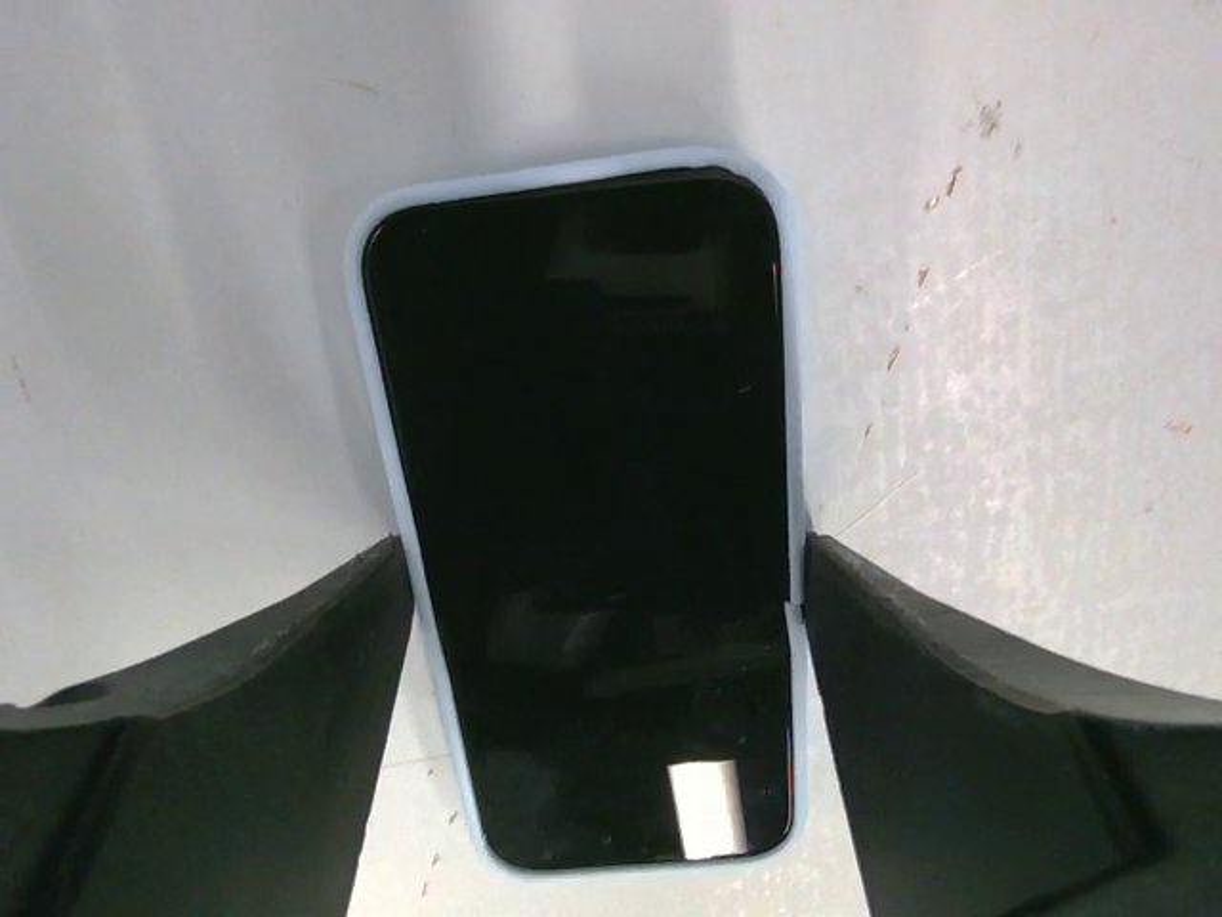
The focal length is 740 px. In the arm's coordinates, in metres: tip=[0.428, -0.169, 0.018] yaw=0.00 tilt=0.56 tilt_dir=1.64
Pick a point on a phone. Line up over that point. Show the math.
Phone: pixel (575, 339)
Spot straight below the gripper: (606, 543)
Error right in the image ≈ -0.004 m
Error up in the image ≈ 0.042 m
Image right, in the arm's axes = (cos(yaw), sin(yaw)) = (cos(0.00), sin(0.00)) = (1.000, 0.000)
Image up, in the arm's axes = (-sin(yaw), cos(yaw)) = (0.000, 1.000)
Move = error right * image right + error up * image up = -0.004 * (1.000, 0.000) + 0.042 * (0.000, 1.000) = (-0.004, 0.042) m
New position = tip + move = (0.428, -0.169) + (-0.004, 0.042) = (0.424, -0.127) m
Distance to move = sqrt((-0.004)^2 + 0.042^2) = 0.042 m
Lined up to begin with (within 0.02 m)? 0.042 >= 0.02, so no
